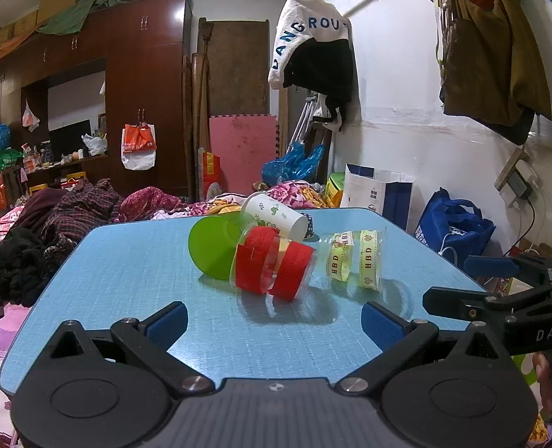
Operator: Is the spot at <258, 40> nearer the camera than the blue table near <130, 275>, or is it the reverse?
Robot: The blue table near <130, 275> is nearer the lens.
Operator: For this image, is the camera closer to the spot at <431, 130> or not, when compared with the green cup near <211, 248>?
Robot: Nope
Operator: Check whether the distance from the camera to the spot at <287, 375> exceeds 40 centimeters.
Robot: Nope
